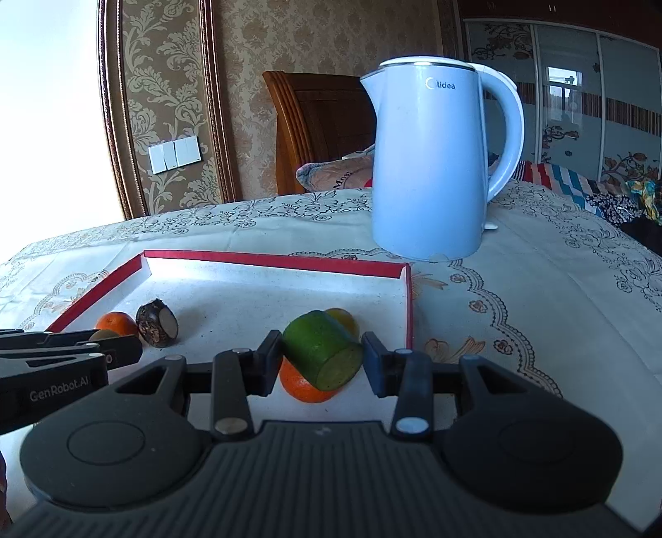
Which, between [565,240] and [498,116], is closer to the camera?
[565,240]

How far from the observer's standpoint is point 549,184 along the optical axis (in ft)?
4.456

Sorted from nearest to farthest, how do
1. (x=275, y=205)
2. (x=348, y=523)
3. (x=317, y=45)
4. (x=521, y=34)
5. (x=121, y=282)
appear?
(x=348, y=523) < (x=121, y=282) < (x=275, y=205) < (x=317, y=45) < (x=521, y=34)

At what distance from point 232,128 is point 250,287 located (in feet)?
3.095

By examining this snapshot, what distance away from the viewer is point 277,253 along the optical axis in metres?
0.388

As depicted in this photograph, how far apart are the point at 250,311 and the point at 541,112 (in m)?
3.575

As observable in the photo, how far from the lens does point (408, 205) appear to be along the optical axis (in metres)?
0.338

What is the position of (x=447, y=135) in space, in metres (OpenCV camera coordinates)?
(0.135, -0.135, 0.292)

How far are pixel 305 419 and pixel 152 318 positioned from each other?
14.8 centimetres

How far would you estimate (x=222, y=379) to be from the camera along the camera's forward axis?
0.075 m

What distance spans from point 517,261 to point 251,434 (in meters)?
0.370

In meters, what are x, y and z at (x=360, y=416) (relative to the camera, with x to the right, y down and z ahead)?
(0.025, 0.098, 0.177)

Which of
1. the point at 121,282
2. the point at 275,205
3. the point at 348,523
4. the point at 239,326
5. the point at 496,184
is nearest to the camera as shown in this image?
the point at 348,523

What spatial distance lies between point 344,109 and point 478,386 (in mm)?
1450

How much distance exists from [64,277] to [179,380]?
494 mm

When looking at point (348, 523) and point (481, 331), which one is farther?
point (481, 331)

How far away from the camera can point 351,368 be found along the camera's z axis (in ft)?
0.433

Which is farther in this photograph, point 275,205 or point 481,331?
point 275,205

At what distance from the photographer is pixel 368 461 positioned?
0.152 ft

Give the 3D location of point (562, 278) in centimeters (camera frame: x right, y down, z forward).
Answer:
(28.0, 2.0, 27.8)

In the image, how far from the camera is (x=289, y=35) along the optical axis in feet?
3.572

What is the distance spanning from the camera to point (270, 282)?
0.312 metres

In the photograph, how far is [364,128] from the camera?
1432 mm
